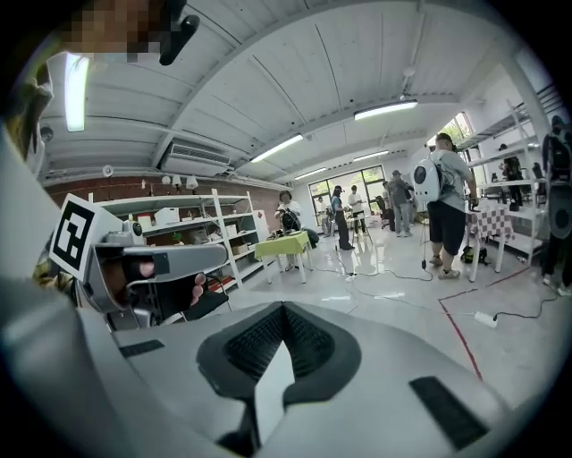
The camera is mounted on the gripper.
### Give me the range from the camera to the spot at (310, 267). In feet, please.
8.2ft

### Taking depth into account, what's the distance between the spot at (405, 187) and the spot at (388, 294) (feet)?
9.2ft

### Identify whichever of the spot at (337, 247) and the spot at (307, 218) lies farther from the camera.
the spot at (307, 218)

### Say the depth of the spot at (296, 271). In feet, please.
8.7ft

